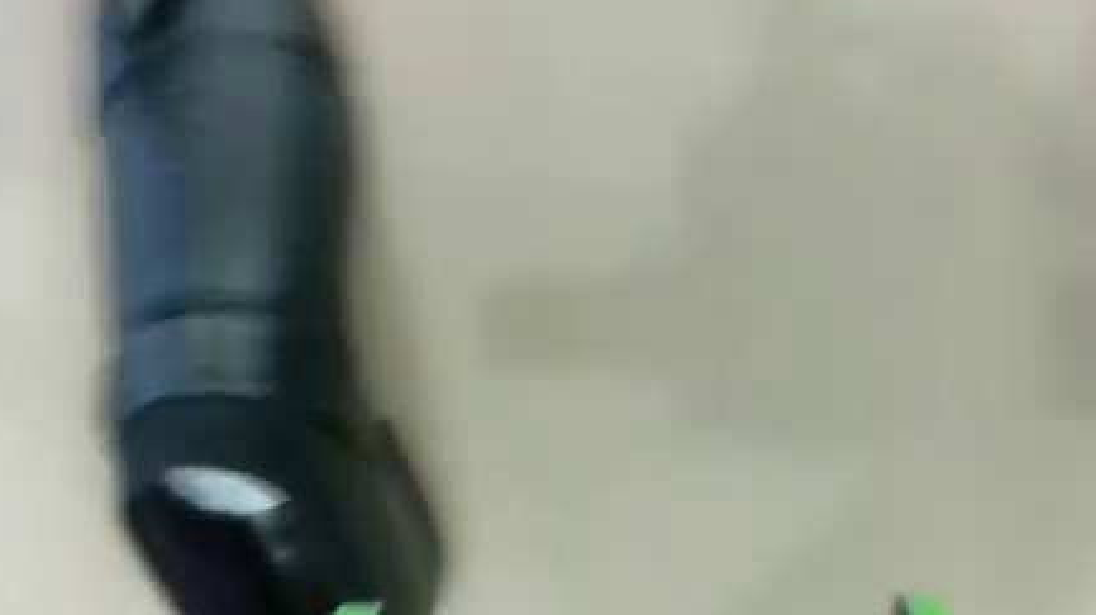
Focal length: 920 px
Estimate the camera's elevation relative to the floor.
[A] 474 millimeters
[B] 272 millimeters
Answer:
B
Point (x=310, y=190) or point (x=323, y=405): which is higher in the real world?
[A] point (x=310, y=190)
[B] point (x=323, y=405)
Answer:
B
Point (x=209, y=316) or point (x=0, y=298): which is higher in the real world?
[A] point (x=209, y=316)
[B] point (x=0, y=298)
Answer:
A
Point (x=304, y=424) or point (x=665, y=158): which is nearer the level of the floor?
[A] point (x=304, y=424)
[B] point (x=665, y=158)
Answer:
B
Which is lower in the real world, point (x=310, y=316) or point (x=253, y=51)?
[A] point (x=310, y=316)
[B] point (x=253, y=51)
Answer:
B
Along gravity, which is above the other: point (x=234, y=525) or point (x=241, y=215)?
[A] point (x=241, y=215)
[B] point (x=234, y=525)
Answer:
B
